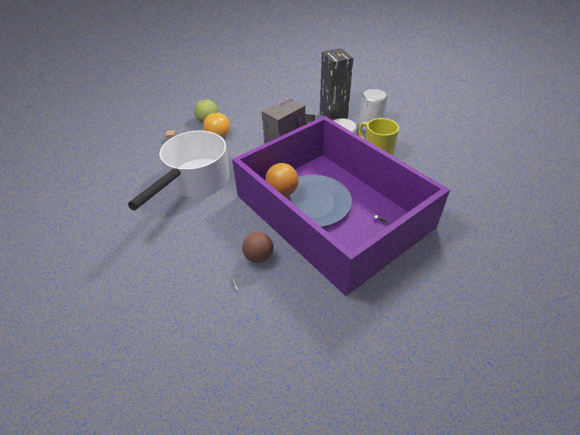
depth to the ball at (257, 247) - 33 inches.
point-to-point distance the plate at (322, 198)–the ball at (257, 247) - 10 inches.
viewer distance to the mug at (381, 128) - 44 inches.
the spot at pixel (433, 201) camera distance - 33 inches.
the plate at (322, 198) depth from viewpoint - 40 inches.
